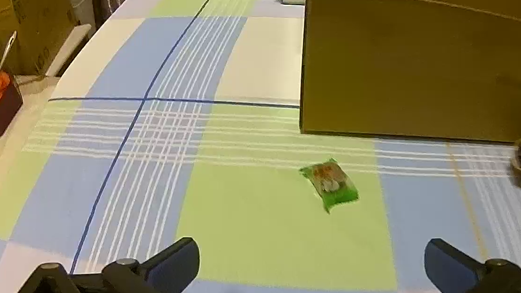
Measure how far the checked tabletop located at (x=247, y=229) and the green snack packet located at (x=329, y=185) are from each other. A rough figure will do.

65 millimetres

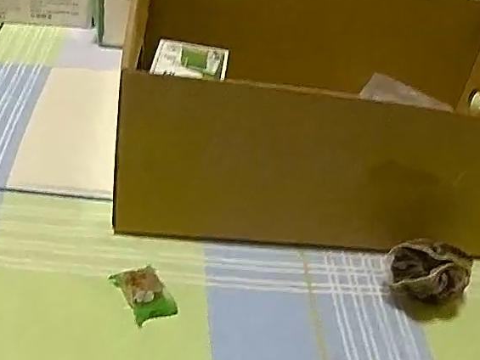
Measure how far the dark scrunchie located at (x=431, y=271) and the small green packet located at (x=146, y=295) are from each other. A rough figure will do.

185 millimetres

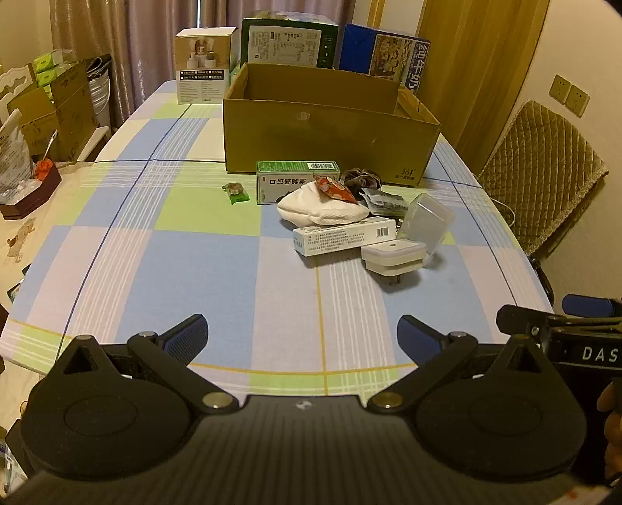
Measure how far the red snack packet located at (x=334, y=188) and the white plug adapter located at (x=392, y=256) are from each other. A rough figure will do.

115 millimetres

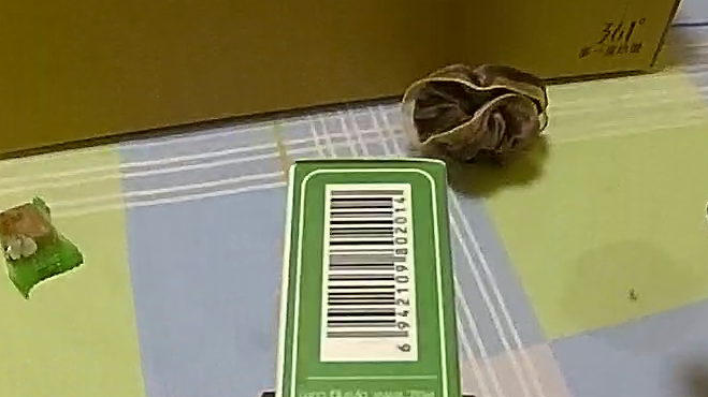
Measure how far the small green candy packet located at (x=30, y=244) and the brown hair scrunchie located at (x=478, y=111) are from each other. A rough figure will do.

187 millimetres

